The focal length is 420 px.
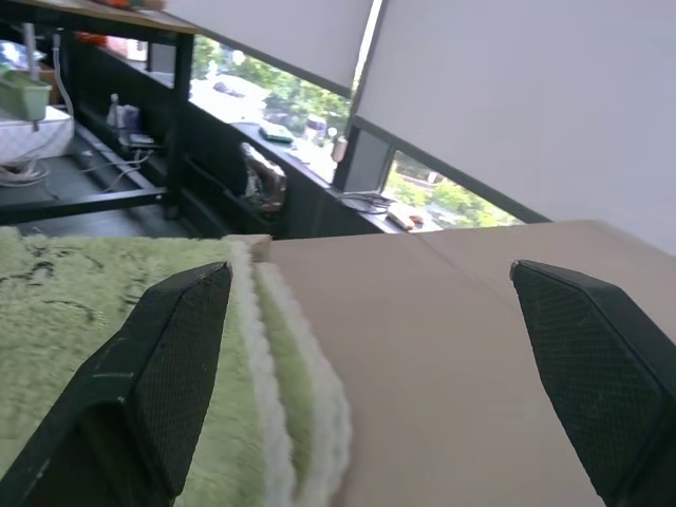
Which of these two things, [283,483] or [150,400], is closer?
[150,400]

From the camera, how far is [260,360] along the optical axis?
0.20 m

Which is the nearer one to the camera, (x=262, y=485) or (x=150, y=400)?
(x=150, y=400)

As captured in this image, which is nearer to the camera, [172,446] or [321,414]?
[172,446]

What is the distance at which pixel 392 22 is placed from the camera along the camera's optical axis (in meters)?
1.04

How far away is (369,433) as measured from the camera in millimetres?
189

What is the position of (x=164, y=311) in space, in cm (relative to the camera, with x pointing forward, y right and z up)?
(7.1, -2.9, -1.0)

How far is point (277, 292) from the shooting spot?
0.26 metres

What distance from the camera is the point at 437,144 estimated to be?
3.200ft

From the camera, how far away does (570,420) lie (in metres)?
0.08

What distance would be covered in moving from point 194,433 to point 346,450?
0.378 feet

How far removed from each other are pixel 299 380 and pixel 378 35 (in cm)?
107.0

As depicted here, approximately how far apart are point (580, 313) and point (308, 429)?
0.433 feet

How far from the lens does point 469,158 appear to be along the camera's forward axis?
922 mm

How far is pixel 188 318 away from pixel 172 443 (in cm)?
2.1

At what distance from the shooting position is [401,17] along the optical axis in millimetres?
1013

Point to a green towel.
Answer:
(79, 290)

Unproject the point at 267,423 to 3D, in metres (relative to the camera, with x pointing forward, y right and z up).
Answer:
(0.175, -0.029, -0.070)
